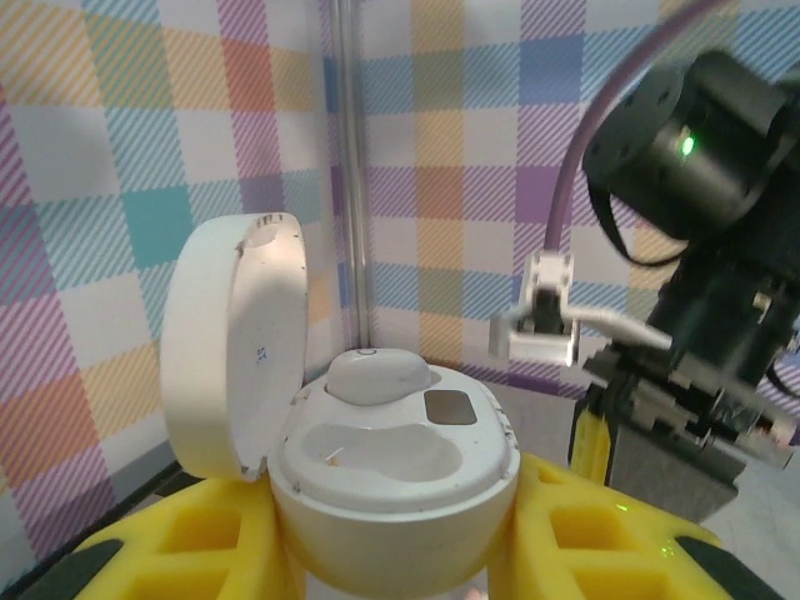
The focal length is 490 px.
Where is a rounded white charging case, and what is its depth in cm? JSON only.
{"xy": [390, 456], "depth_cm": 7.0}
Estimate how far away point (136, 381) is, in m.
0.578
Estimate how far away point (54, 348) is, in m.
0.494
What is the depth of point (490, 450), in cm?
7.0
